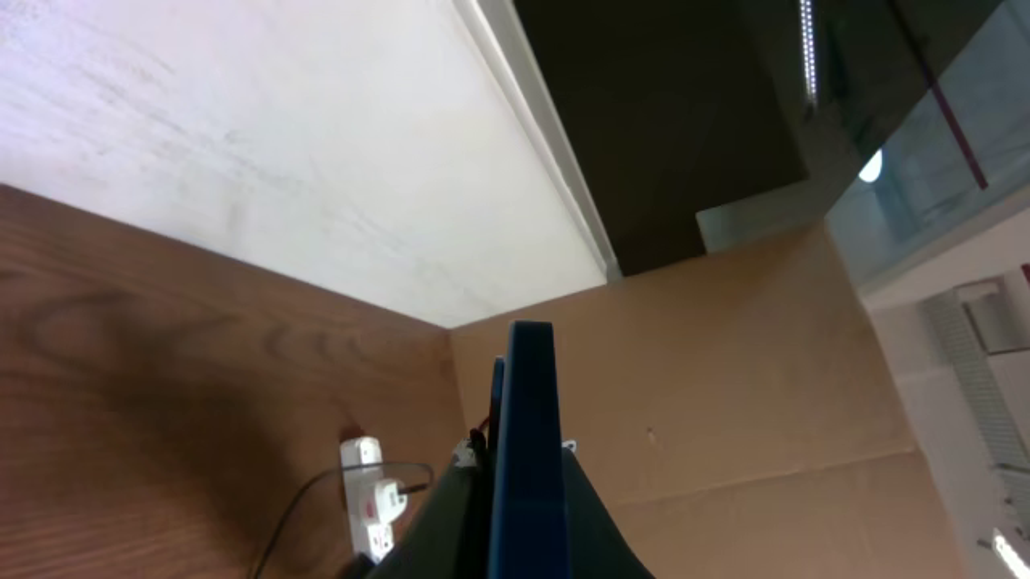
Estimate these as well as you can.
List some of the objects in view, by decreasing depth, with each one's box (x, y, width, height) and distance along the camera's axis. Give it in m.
cardboard box: [451, 228, 510, 351], 0.912 m
white power strip: [340, 436, 54, 129], 0.639 m

